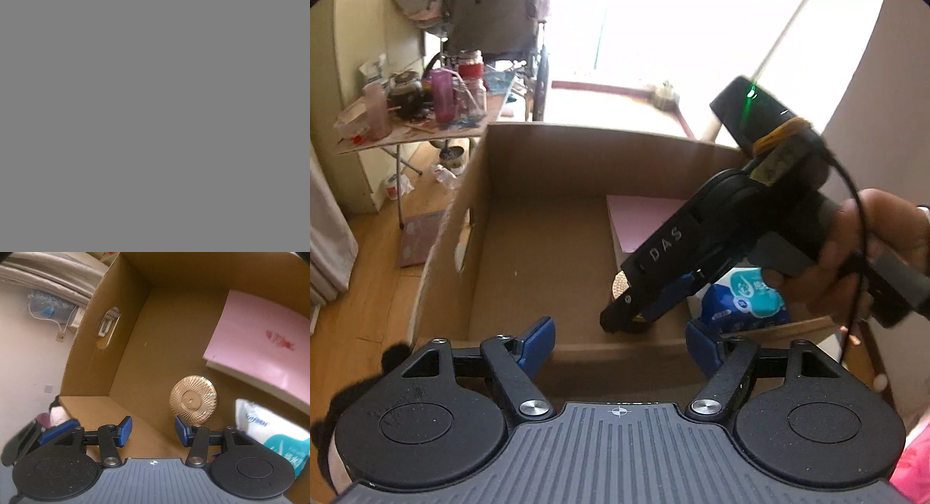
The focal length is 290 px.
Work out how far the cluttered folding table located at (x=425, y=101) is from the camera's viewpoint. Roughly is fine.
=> Approximately 62 cm.
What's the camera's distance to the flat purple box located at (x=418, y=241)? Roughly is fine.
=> Approximately 89 cm.
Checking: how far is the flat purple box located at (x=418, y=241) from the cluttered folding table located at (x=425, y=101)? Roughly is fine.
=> Approximately 51 cm.
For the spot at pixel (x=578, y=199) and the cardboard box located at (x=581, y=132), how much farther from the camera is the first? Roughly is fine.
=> Approximately 6 cm.
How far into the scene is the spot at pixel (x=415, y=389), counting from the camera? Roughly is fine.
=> Approximately 6 cm.
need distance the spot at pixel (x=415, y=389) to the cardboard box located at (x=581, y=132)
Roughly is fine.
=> Approximately 32 cm.
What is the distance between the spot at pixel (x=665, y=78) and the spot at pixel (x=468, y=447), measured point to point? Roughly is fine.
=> Approximately 237 cm.
